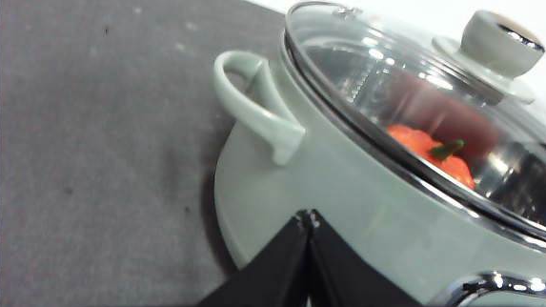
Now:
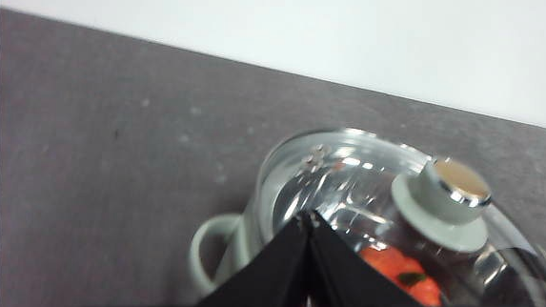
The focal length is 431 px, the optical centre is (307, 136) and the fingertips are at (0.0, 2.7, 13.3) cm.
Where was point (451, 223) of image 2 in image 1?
[500, 73]
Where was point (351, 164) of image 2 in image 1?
[374, 54]
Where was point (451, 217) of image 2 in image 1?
[504, 62]
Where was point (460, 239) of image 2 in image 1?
[509, 87]
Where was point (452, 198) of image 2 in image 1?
[510, 36]
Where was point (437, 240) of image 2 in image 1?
[489, 83]
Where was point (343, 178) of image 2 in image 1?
[365, 69]
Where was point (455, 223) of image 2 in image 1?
[504, 73]
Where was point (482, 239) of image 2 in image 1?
[529, 94]
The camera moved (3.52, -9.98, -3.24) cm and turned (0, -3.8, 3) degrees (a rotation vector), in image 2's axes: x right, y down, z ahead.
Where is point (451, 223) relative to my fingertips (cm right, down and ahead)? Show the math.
Match in image 1: (500, 73)
Lens distortion: small
With the camera's turn undone = (500, 73) rotated by (0, 3.8, -3) degrees = (532, 60)
Disparity in y = 60 - 223 = -163 px
Pixels from centre = 60 - 136 = -76 px
Depth = (focal length * move down - pixels from centre * move ahead) / disparity = (431 * (-9.98) - (-76) * (-3.24)) / (-163) = (-4301.38 - 246.24) / (-163) = -4547.62 / (-163) = 27.9 cm
Right of the camera = (x - centre x) * depth / focal length = (451 - 307) * 27.9 / 431 = 9.3 cm
Down from the camera = (y - centre y) * depth / focal length = (223 - 136) * 27.9 / 431 = 5.6 cm
Offset = (right, down, depth) - fingertips = (9.3, 5.6, 27.9) - (0.0, 2.7, 13.3) = (9.3, 2.9, 14.6) cm
If I closed now, would that point be between the fingertips? no
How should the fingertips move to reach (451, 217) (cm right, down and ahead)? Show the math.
Match in image 1: (504, 62)
Lens distortion: small
With the camera's turn undone = (504, 62) rotated by (0, 3.8, -3) degrees = (535, 48)
Disparity in y = 48 - 217 = -169 px
Pixels from centre = 48 - 136 = -88 px
Depth = (focal length * move down - pixels from centre * move ahead) / disparity = (431 * (-9.98) - (-88) * (-3.24)) / (-169) = (-4301.38 - 285.12) / (-169) = -4586.5 / (-169) = 27.1 cm
Right of the camera = (x - centre x) * depth / focal length = (451 - 307) * 27.1 / 431 = 9.1 cm
Down from the camera = (y - centre y) * depth / focal length = (217 - 136) * 27.1 / 431 = 5.1 cm
Offset = (right, down, depth) - fingertips = (9.1, 5.1, 27.1) - (0.0, 2.7, 13.3) = (9.1, 2.4, 13.8) cm
If I closed now, would that point be between the fingertips? no
